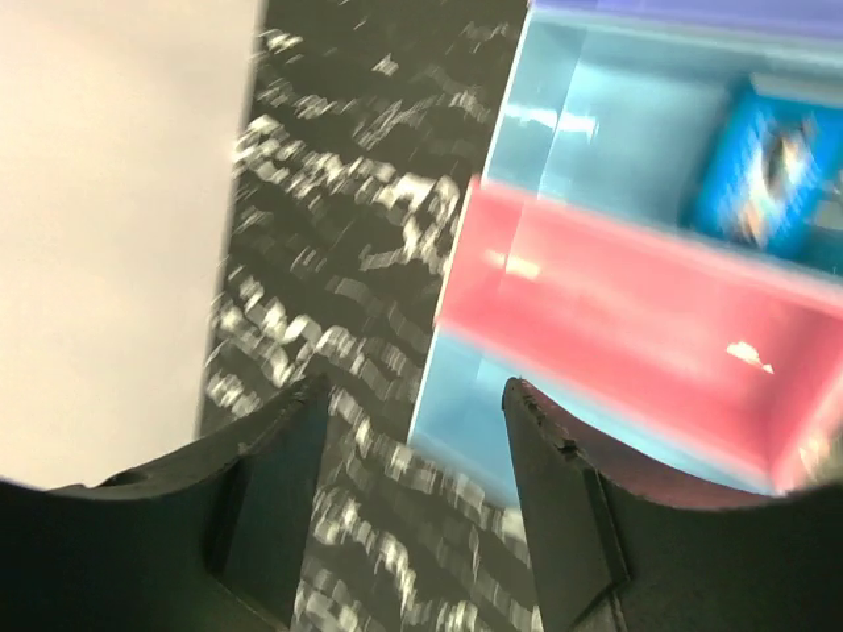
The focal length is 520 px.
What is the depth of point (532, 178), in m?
0.281
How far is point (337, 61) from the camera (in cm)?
36.0
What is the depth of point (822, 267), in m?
0.189
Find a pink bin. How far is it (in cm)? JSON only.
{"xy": [709, 345], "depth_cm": 26.0}
